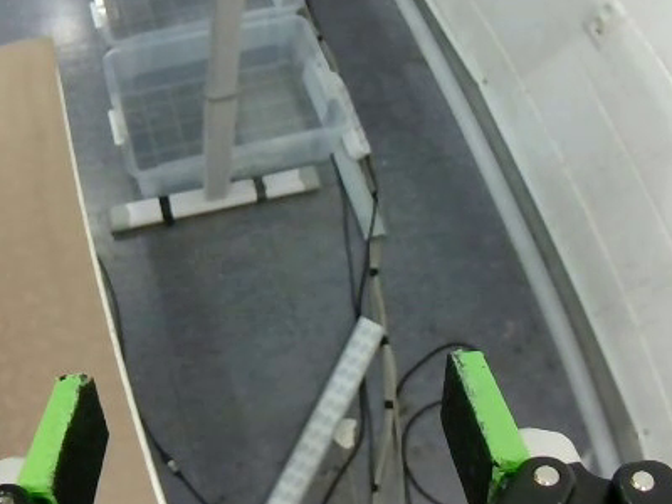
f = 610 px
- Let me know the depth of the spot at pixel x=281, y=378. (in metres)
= 1.300
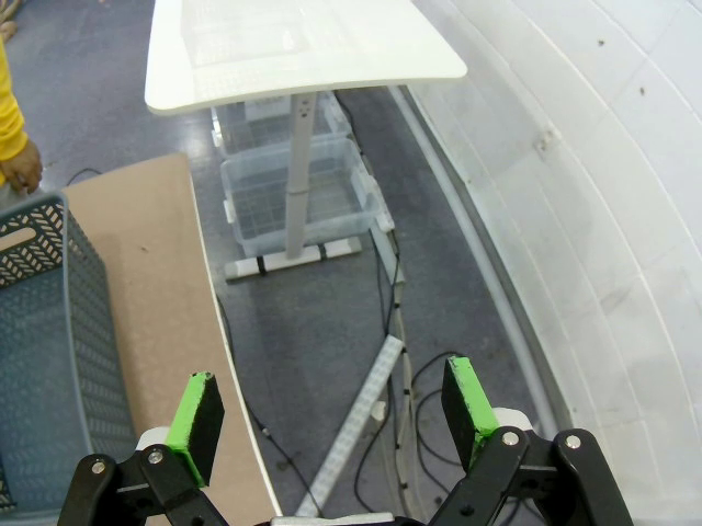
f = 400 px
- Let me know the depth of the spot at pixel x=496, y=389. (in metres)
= 1.332
